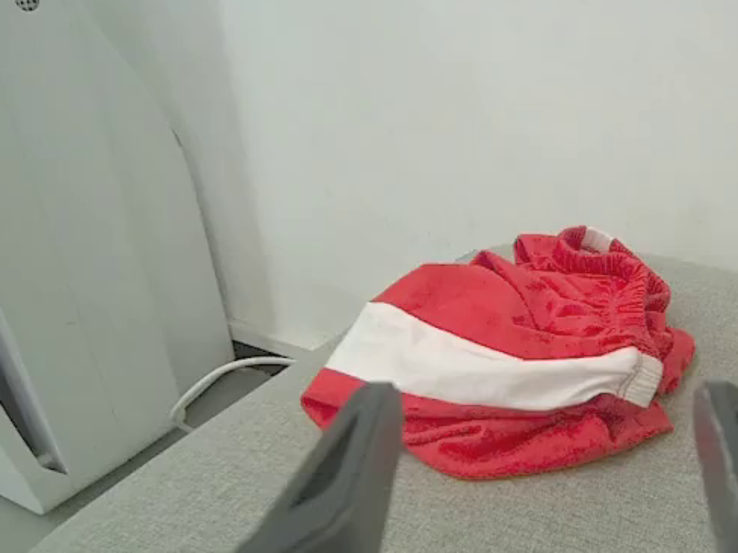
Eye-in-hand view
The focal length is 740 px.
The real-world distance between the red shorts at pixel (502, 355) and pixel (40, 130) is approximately 25.6 in.
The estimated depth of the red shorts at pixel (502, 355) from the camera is 13.0 in.
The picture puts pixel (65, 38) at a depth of 32.9 in.
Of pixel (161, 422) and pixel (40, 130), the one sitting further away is pixel (161, 422).
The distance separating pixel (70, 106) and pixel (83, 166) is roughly 2.5 in.
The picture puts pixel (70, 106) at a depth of 33.7 in.
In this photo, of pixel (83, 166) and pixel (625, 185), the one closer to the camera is pixel (625, 185).
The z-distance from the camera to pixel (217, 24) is 38.2 in.
